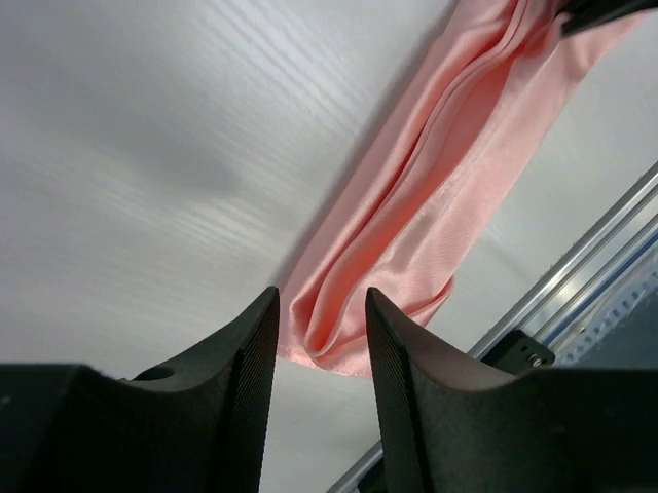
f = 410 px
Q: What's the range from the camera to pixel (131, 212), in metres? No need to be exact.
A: Pixel (131, 212) sits 0.16 metres from the camera.
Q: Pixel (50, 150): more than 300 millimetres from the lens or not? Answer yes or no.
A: no
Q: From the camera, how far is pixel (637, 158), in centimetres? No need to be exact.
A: In this image, the depth of pixel (637, 158) is roughly 26 centimetres.
